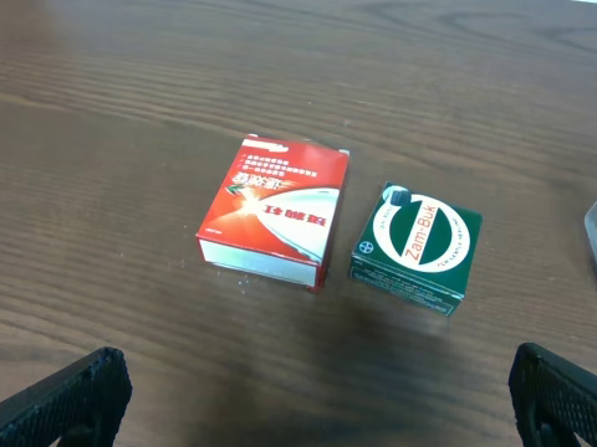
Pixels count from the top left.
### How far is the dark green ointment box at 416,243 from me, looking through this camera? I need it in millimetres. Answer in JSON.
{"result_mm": 227}

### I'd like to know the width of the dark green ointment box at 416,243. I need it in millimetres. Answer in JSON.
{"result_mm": 61}

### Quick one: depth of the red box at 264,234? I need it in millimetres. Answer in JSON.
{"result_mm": 223}

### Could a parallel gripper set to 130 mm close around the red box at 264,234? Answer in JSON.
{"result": true}

